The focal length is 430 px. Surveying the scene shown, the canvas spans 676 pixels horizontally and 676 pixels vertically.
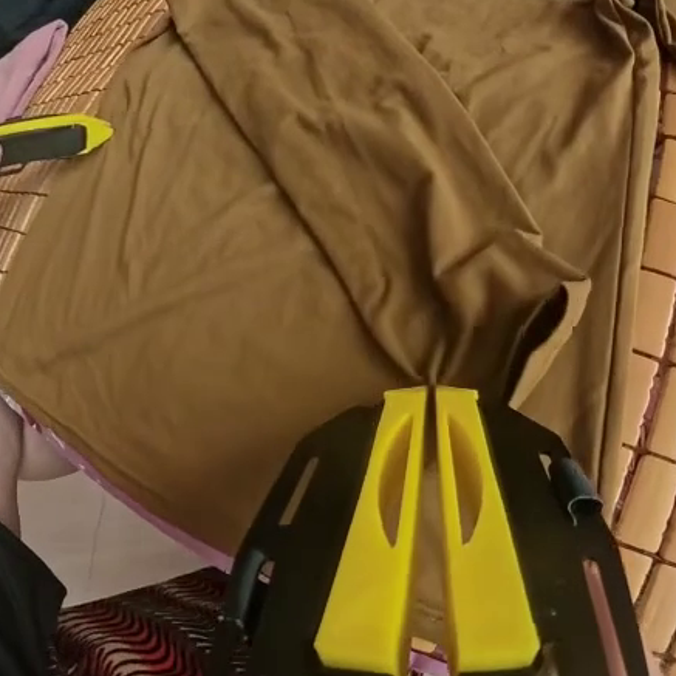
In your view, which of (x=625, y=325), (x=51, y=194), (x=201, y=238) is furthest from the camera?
(x=51, y=194)

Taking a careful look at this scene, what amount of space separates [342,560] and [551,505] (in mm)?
41

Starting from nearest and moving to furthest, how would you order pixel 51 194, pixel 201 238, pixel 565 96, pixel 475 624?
1. pixel 475 624
2. pixel 565 96
3. pixel 201 238
4. pixel 51 194

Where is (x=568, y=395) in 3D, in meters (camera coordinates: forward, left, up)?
(0.155, -0.091, -0.022)

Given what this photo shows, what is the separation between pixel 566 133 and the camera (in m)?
0.185

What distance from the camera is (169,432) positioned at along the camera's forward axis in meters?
0.220

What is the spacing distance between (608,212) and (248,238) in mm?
179

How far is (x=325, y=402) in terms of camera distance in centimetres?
19.2

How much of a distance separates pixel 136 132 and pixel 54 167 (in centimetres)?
10.3

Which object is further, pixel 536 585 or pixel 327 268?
pixel 327 268

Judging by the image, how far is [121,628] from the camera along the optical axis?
340 millimetres

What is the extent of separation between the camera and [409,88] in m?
0.225

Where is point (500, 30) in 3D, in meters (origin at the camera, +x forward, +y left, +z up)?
(0.220, -0.089, 0.193)

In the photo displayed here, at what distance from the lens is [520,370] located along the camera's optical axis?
16.0cm

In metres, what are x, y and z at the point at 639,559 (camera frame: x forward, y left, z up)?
(0.128, -0.116, -0.086)

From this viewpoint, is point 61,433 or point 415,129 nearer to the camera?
point 415,129

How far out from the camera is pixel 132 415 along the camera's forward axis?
0.766ft

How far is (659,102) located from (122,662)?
0.560 meters

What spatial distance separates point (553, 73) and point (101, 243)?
29.7 centimetres

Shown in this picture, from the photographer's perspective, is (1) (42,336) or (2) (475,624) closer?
(2) (475,624)

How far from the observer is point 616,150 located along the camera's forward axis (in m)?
0.173

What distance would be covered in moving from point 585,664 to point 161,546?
3.295 ft

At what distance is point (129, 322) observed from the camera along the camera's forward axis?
0.250 m
